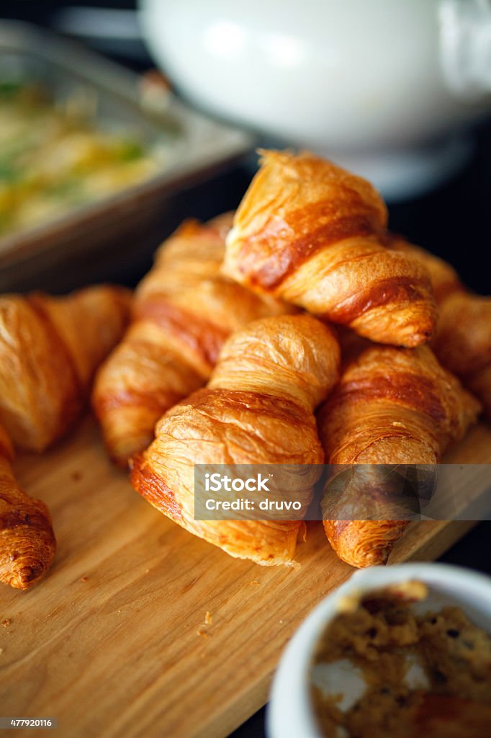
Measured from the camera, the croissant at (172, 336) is 0.42 metres away.
